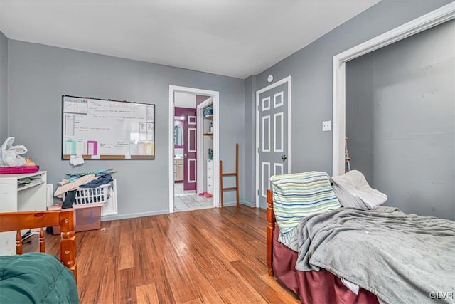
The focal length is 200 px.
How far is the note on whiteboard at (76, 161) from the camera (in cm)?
277.0
